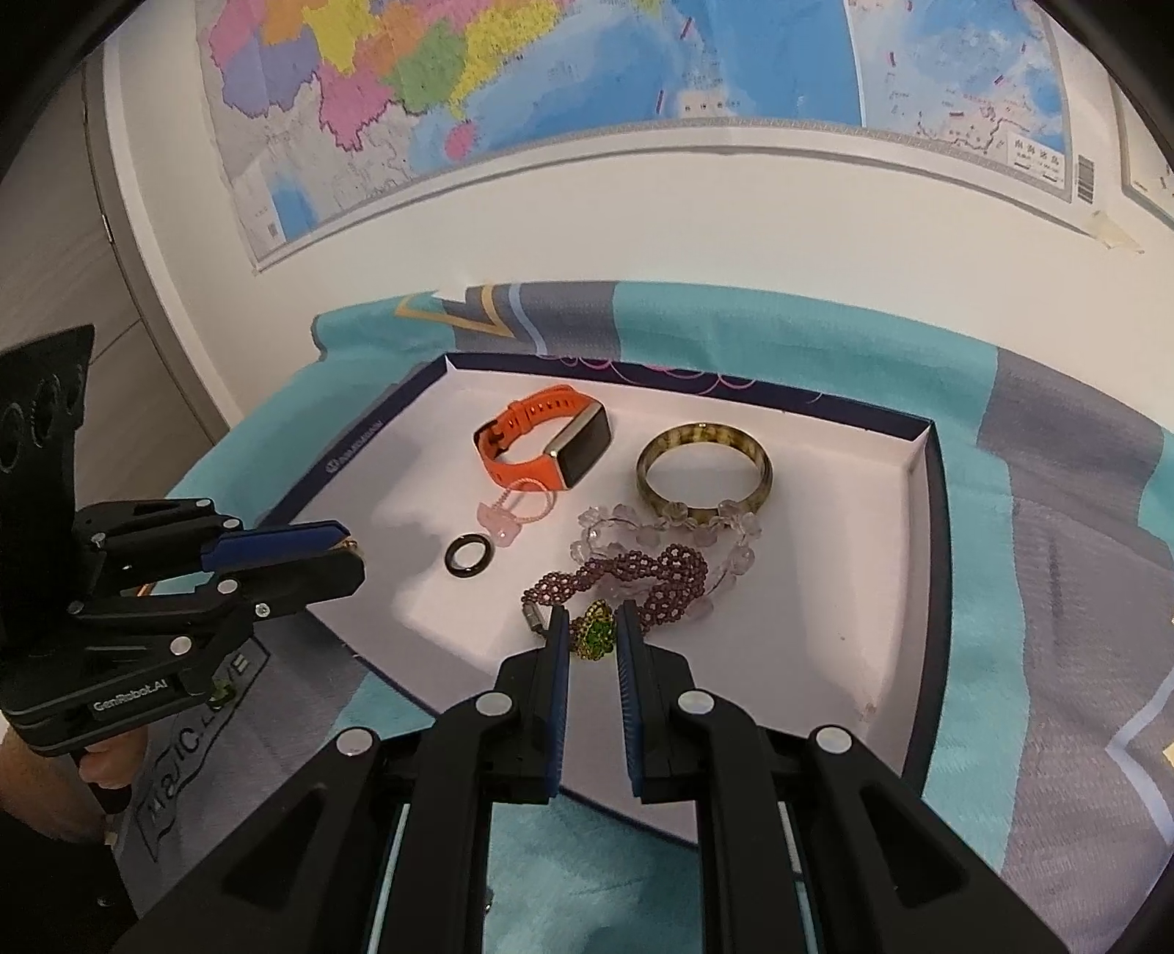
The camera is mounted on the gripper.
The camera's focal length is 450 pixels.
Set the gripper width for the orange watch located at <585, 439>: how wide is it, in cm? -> 6.2cm.
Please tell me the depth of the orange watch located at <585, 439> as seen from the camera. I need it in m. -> 0.207m.
